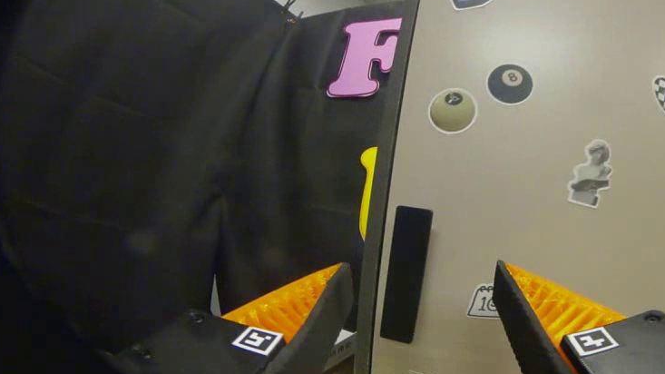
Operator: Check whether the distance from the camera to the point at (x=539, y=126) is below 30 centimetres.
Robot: Yep
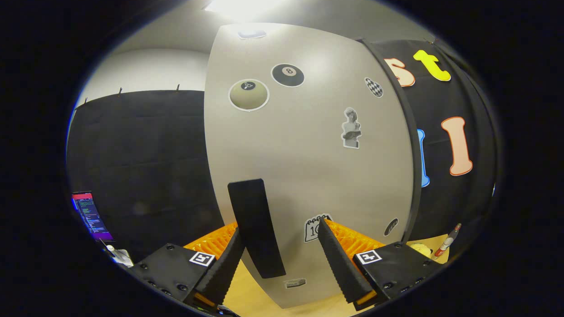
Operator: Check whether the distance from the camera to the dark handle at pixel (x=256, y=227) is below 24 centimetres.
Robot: Yep
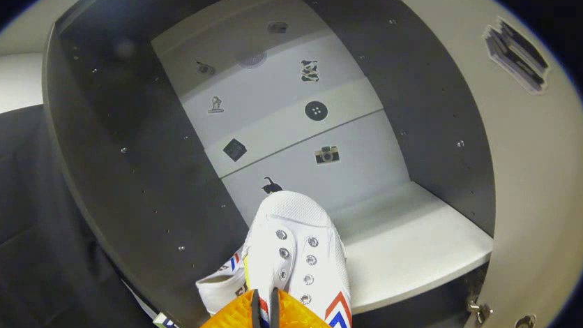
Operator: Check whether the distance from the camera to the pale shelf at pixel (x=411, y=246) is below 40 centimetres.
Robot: Yep
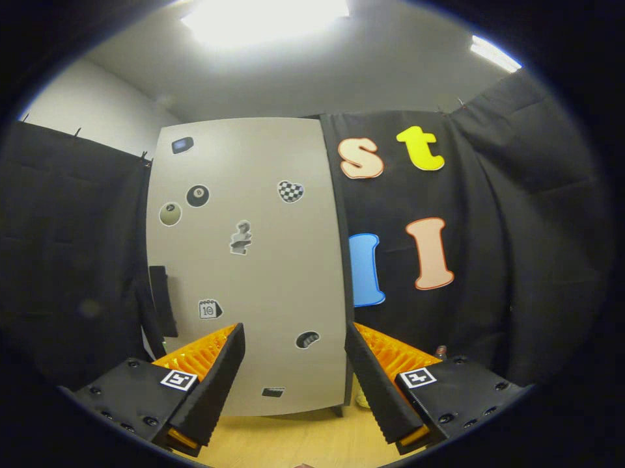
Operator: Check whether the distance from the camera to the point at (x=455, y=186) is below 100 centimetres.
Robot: Yep
